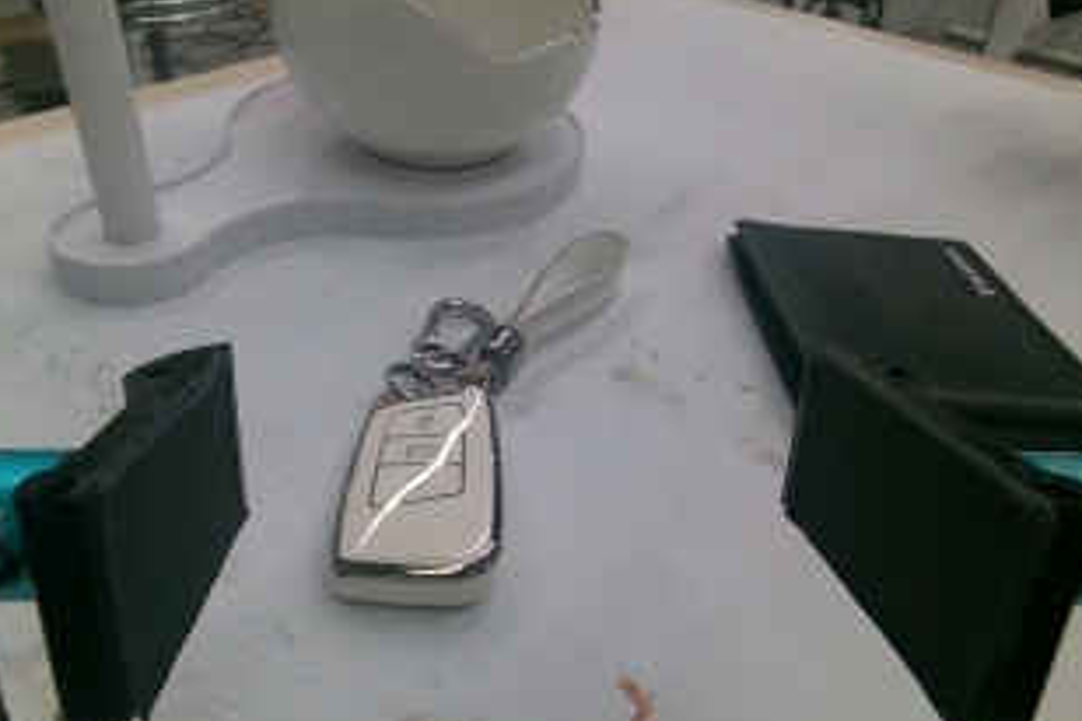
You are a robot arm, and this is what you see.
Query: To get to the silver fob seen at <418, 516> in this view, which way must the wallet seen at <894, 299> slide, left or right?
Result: left
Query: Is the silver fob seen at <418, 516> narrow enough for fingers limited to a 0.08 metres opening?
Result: yes
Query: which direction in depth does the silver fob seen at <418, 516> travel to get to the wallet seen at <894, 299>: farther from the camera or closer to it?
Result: farther
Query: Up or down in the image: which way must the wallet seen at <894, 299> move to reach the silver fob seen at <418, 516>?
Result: down
